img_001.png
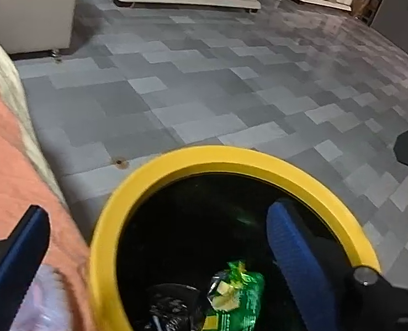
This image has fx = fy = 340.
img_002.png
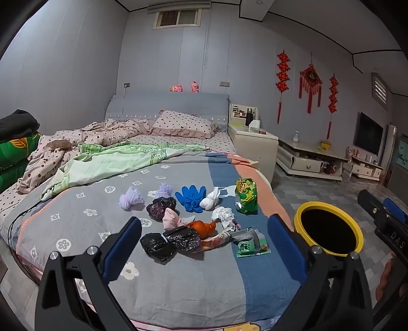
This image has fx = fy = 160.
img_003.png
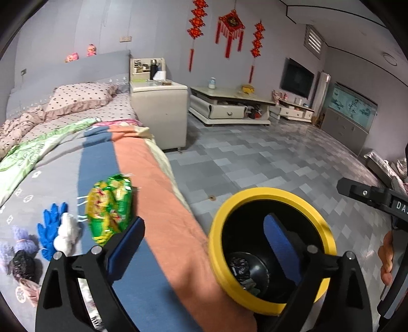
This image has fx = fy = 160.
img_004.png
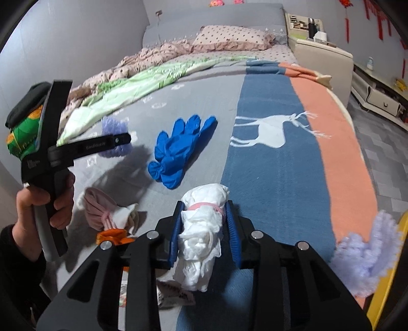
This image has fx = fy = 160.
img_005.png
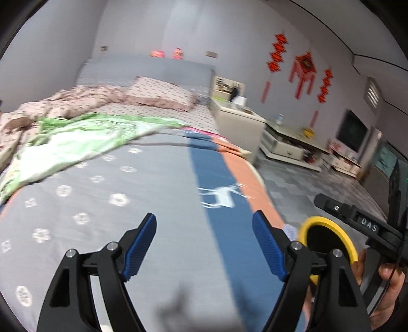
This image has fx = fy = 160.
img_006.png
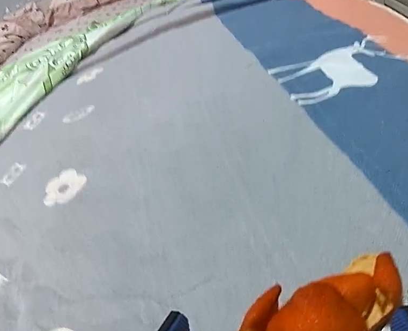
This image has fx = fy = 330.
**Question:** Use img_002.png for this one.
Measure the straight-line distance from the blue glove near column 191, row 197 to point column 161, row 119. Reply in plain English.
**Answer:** Somewhere around 163.3 cm.

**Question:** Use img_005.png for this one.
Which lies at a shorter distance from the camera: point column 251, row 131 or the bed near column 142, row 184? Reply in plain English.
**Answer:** Closer: the bed near column 142, row 184

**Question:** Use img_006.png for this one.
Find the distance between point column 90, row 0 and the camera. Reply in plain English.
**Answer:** Close to 134.7 cm.

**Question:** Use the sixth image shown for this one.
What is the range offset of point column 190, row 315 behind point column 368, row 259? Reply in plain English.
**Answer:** Around 4.0 cm, I think.

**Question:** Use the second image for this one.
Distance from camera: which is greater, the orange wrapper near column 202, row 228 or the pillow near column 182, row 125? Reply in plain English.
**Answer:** The pillow is farther.

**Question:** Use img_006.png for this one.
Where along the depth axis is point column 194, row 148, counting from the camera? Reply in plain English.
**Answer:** Close to 27.0 cm.

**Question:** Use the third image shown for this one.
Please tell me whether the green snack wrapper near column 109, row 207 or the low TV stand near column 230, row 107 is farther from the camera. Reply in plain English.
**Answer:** That would be the low TV stand.

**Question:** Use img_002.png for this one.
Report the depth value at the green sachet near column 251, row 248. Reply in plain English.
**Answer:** Estimated at 29.7 cm.

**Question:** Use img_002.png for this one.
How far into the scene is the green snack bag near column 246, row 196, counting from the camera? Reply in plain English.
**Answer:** Roughly 45.0 cm from the viewpoint.

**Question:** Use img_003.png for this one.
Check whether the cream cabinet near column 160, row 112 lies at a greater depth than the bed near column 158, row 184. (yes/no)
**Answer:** yes

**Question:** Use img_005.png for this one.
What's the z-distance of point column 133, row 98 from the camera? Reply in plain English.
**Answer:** Approximately 136.7 cm.

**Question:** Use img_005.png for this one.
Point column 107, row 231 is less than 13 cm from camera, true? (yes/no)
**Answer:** no

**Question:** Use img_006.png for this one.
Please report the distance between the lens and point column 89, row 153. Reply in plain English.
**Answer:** It's roughly 32.1 cm from the lens.

